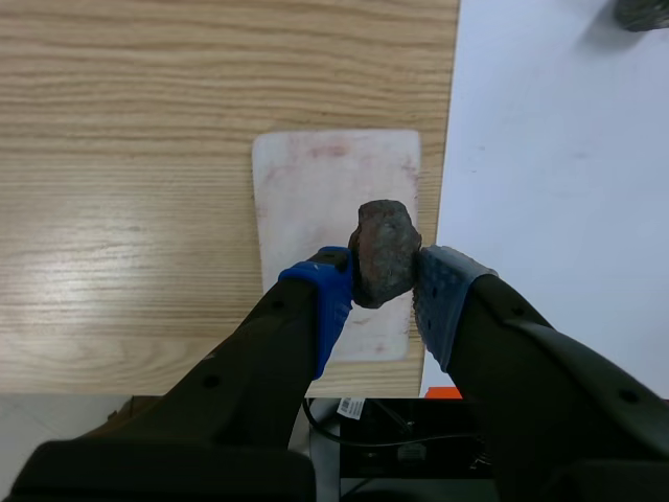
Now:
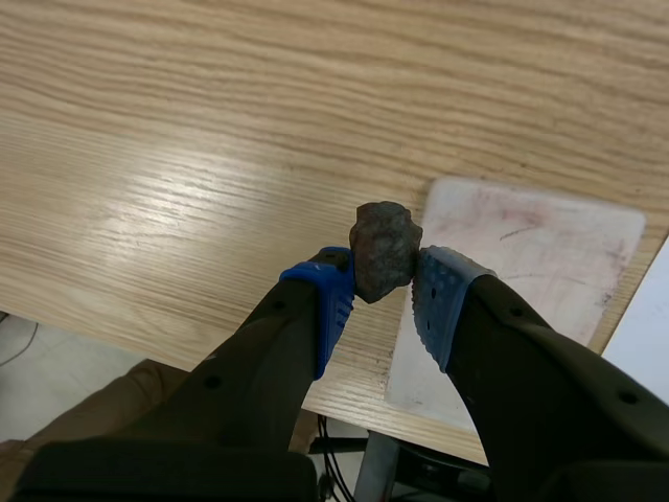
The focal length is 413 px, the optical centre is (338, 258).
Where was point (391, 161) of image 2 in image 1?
[218, 132]
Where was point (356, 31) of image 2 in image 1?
[158, 24]
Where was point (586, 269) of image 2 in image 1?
[391, 184]
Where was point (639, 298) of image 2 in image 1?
[444, 205]
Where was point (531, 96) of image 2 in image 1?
[312, 56]
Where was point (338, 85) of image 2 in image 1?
[154, 73]
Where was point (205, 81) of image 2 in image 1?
[28, 89]
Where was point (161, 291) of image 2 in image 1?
[32, 313]
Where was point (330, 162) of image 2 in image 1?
[166, 144]
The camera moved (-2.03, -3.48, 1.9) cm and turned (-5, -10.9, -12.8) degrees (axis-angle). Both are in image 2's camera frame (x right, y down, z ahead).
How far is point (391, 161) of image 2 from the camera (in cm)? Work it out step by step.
Same point in image 1: (218, 132)
Lens distortion: small
Without the rotation = (218, 132) rotated by (5, 10.9, 12.8) degrees = (331, 81)
Parallax in y = 81 - 161 = -80 px
Pixels from centre = 81 - 258 = -177 px
Depth = (focal length * move down - pixels from centre * move ahead) / parallax = (413 * (-3.48) - (-177) * 1.9) / (-80) = (-1437.24 - (-336.3)) / (-80) = -1100.94 / (-80) = 13.8 cm
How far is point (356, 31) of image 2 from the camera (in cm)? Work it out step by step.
Same point in image 1: (158, 24)
Lens distortion: small
Without the rotation = (158, 24) rotated by (5, 10.9, 12.8) degrees = (296, -39)
Parallax in y = -39 - 31 = -70 px
Pixels from centre = -39 - 258 = -297 px
Depth = (focal length * move down - pixels from centre * move ahead) / parallax = (413 * (-3.48) - (-297) * 1.9) / (-70) = (-1437.24 - (-564.3)) / (-70) = -872.94 / (-70) = 12.5 cm
